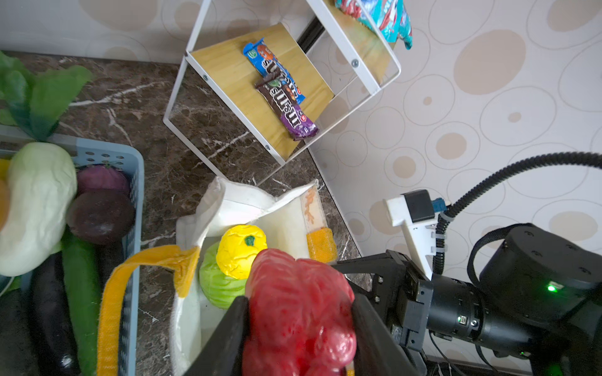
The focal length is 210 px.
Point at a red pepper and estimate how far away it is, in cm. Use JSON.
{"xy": [302, 338], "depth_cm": 7.2}
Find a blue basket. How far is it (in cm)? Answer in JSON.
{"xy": [91, 152], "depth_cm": 26.3}
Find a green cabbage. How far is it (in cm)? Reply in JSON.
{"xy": [220, 286], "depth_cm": 29.8}
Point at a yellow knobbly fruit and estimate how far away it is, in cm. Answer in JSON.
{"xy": [243, 243], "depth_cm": 26.9}
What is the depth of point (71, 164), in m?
0.24
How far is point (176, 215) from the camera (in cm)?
36.5
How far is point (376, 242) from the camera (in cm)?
69.2
